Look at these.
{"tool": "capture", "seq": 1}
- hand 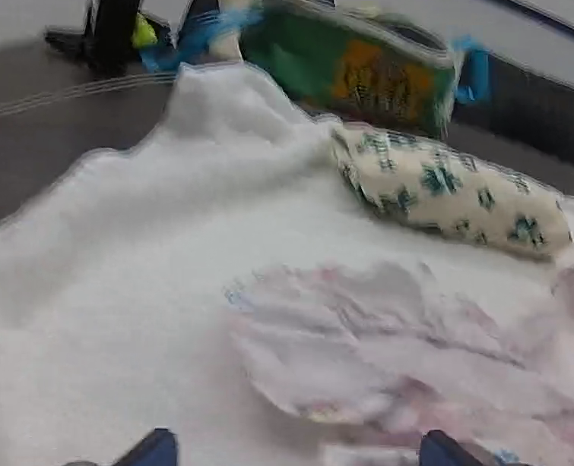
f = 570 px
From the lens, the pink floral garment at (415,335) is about 0.252 metres away.
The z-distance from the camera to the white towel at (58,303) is 0.224 metres.
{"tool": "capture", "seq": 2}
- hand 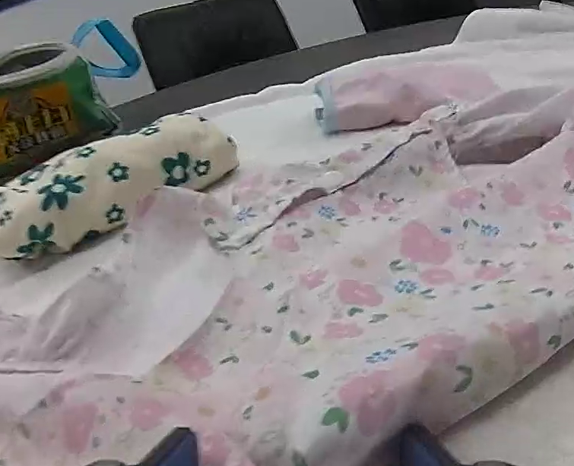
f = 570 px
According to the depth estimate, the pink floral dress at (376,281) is 0.214 metres from the camera.
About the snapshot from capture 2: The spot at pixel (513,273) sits 0.195 metres from the camera.
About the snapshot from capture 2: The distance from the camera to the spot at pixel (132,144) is 0.381 metres.
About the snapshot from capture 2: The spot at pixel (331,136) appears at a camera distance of 0.469 metres.
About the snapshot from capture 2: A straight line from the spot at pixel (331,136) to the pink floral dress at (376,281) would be 0.274 metres long.
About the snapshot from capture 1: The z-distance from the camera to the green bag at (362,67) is 0.710 metres.
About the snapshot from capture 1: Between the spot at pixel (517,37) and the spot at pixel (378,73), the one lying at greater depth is the spot at pixel (517,37).
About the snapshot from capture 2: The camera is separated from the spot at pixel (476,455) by 0.146 metres.
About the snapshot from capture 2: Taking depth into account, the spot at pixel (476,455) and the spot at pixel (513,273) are 0.075 metres apart.
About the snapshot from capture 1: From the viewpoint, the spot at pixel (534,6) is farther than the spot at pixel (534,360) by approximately 2.079 metres.
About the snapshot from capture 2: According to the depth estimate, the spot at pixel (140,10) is 2.403 metres from the camera.
